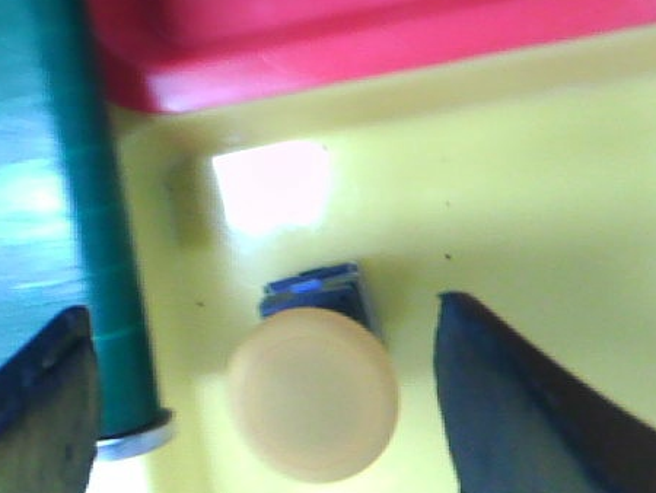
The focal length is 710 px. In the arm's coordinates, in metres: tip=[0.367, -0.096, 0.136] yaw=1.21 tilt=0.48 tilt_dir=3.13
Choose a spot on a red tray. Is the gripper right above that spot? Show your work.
Red tray: pixel (213, 15)
Spot straight below the gripper: (306, 320)
Error right in the image: about -0.037 m
Error up in the image: about 0.093 m
Image right, in the arm's axes = (cos(yaw), sin(yaw)) = (cos(1.21), sin(1.21)) = (0.353, 0.936)
Image up, in the arm's axes = (-sin(yaw), cos(yaw)) = (-0.936, 0.353)
Move = error right * image right + error up * image up = -0.037 * (0.353, 0.936) + 0.093 * (-0.936, 0.353) = (-0.100, -0.002) m
New position = tip + move = (0.367, -0.096) + (-0.100, -0.002) = (0.267, -0.098) m
Distance to move = sqrt((-0.100)^2 + (-0.002)^2) = 0.100 m
Lined up (within 0.02 m)? 0.100 >= 0.02, so no
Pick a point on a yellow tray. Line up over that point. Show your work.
Yellow tray: pixel (550, 183)
Spot straight below the gripper: (306, 320)
Error right in the image: about 0.068 m
Error up in the image: about 0.032 m
Image right, in the arm's axes = (cos(yaw), sin(yaw)) = (cos(1.21), sin(1.21)) = (0.353, 0.936)
Image up, in the arm's axes = (-sin(yaw), cos(yaw)) = (-0.936, 0.353)
Move = error right * image right + error up * image up = 0.068 * (0.353, 0.936) + 0.032 * (-0.936, 0.353) = (-0.006, 0.075) m
New position = tip + move = (0.367, -0.096) + (-0.006, 0.075) = (0.361, -0.021) m
Distance to move = sqrt((-0.006)^2 + 0.075^2) = 0.075 m
Lined up before moving (within 0.02 m)? 0.075 >= 0.02, so no
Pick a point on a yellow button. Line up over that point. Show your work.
Yellow button: pixel (314, 394)
Spot straight below the gripper: (306, 320)
Error right in the image: about 0.001 m
Error up in the image: about -0.016 m
Image right, in the arm's axes = (cos(yaw), sin(yaw)) = (cos(1.21), sin(1.21)) = (0.353, 0.936)
Image up, in the arm's axes = (-sin(yaw), cos(yaw)) = (-0.936, 0.353)
Move = error right * image right + error up * image up = 0.001 * (0.353, 0.936) + (-0.016) * (-0.936, 0.353) = (0.015, -0.005) m
New position = tip + move = (0.367, -0.096) + (0.015, -0.005) = (0.382, -0.101) m
Distance to move = sqrt(0.015^2 + (-0.005)^2) = 0.016 m
Lined up before moving (within 0.02 m)? 0.016 < 0.02, so yes
